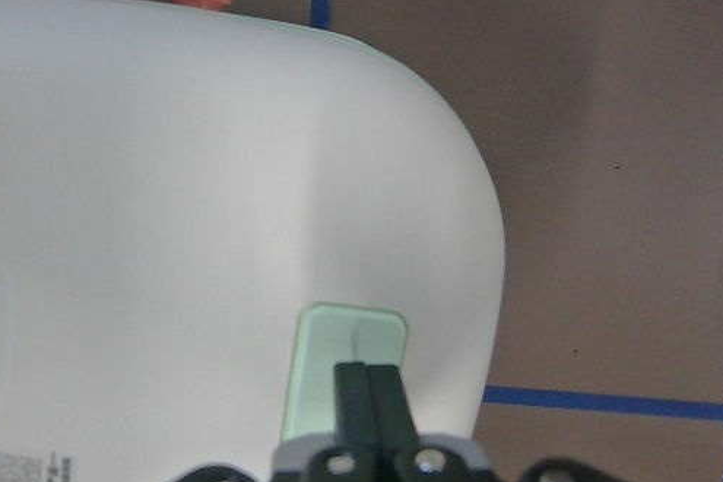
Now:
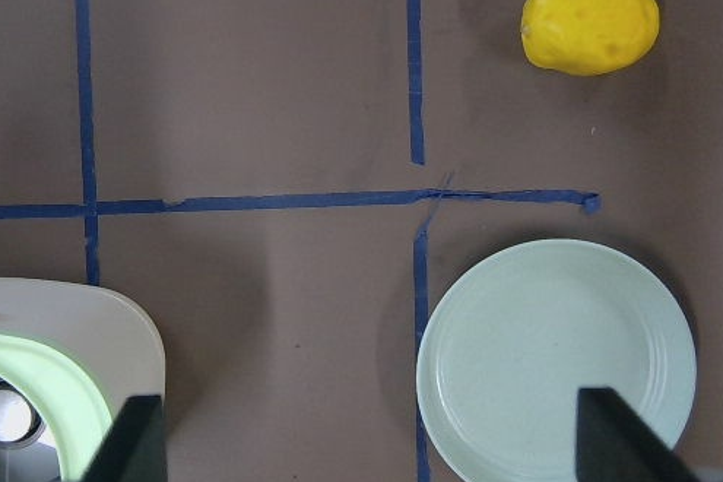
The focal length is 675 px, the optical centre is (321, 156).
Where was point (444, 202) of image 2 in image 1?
out of view
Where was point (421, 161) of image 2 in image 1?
out of view
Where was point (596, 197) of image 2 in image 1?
out of view
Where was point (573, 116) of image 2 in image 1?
out of view
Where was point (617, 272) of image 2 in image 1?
out of view
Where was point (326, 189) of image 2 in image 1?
out of view
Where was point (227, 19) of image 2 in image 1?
out of view
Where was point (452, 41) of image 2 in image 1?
out of view
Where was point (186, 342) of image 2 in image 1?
hidden
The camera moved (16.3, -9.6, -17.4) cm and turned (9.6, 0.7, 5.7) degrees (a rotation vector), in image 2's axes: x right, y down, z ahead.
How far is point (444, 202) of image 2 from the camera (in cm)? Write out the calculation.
Same point in image 1: out of view, so can't triangulate
Depth by eye ≈ 49.9 cm
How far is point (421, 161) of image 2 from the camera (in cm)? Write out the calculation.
Same point in image 1: out of view, so can't triangulate
Depth by eye ≈ 49.8 cm
